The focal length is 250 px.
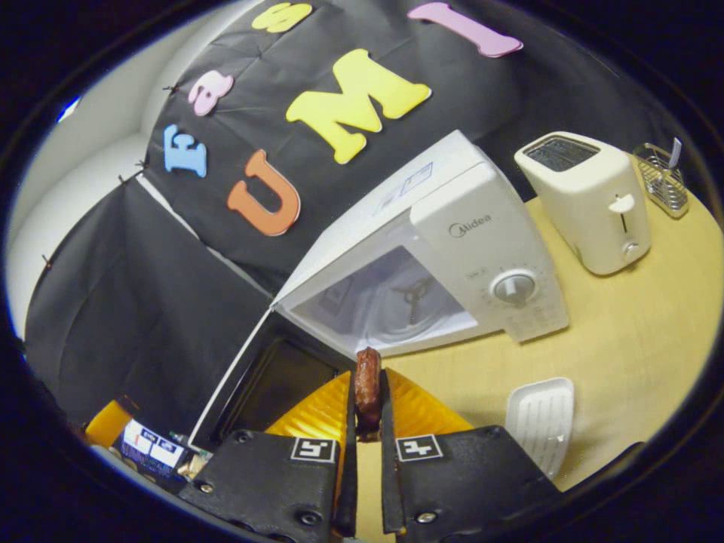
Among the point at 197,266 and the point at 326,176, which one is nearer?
the point at 326,176

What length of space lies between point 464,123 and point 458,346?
595 mm

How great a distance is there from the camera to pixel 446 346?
1.199 ft

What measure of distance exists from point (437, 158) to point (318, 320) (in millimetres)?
348

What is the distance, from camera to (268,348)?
0.353 meters

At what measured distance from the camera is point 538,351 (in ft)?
0.764

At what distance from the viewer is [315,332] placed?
1.341 ft

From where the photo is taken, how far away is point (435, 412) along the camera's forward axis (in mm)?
86

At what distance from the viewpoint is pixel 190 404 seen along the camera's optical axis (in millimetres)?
744

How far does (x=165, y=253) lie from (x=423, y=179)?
47.53 inches

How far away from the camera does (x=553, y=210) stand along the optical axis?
27.6 cm

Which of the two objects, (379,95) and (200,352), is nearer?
(379,95)

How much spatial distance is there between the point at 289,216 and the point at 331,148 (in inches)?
12.16

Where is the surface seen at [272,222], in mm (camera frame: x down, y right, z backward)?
(-209, -335, -846)

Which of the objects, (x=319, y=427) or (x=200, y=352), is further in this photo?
(x=200, y=352)

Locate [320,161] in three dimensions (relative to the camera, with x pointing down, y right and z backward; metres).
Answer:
(-0.385, -0.124, -0.662)

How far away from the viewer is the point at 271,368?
343mm

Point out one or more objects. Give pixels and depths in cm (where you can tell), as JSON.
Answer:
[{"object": "microwave", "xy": [431, 271]}, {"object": "meat", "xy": [368, 385], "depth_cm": 10.9}]
